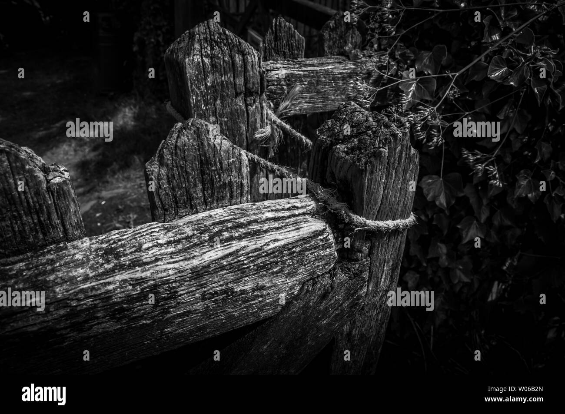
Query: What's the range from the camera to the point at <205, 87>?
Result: 78.4 cm.
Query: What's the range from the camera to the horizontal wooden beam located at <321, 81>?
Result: 93.4 cm.
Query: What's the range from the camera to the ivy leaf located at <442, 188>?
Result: 98.7 cm.
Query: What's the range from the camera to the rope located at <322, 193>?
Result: 69.3 cm.
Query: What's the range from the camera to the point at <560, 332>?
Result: 107.1 cm.
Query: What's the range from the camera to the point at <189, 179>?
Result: 64.5 cm.
